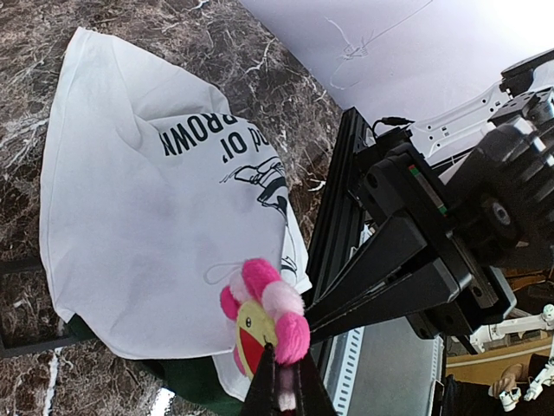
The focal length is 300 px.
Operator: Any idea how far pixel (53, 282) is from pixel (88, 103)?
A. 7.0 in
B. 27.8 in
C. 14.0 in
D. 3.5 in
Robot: A.
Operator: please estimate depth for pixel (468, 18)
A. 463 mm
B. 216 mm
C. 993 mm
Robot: A.
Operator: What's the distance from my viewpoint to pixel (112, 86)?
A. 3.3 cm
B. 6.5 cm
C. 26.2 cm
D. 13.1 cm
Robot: C.
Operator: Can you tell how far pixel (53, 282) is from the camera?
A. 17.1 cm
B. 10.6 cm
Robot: A.
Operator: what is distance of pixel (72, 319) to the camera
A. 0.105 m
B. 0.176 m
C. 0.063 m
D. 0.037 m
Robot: B.
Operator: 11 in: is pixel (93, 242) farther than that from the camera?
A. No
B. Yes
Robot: A.
